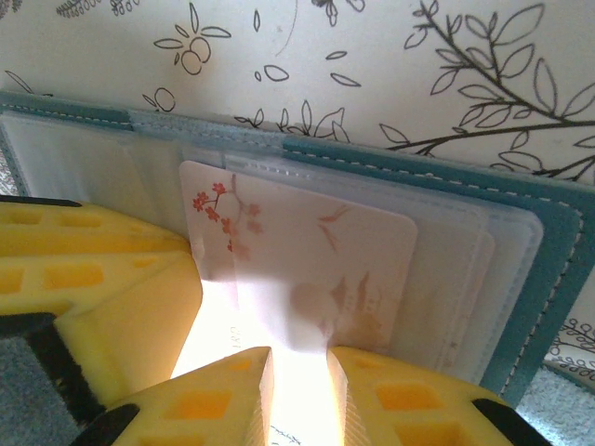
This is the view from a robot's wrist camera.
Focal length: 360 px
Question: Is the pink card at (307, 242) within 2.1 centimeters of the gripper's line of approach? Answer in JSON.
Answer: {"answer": false}

